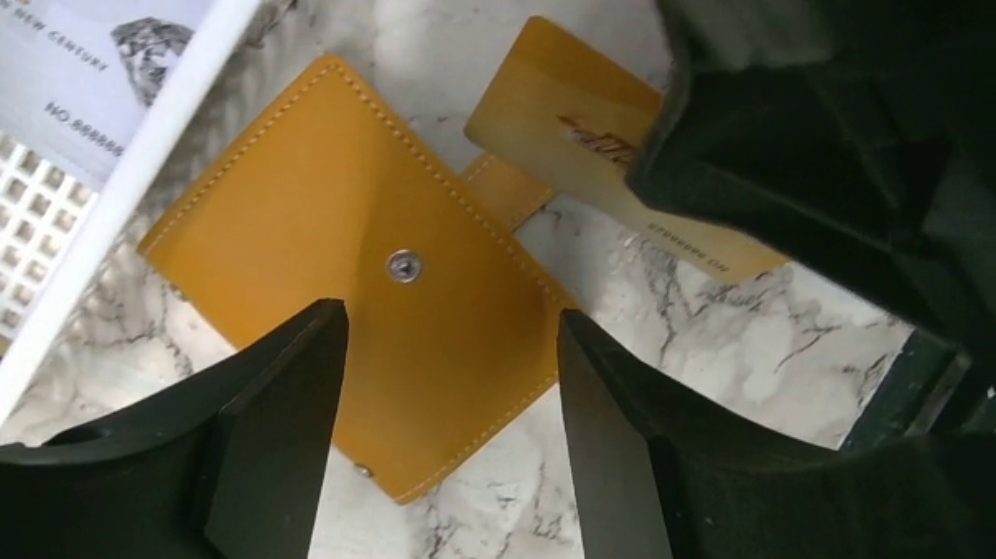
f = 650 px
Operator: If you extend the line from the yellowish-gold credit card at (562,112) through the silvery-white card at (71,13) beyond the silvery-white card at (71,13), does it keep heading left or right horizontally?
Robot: left
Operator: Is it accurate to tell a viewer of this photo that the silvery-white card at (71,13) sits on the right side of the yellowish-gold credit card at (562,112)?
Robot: no
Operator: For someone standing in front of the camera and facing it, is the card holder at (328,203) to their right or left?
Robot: right
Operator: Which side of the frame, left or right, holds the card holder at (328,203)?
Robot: left
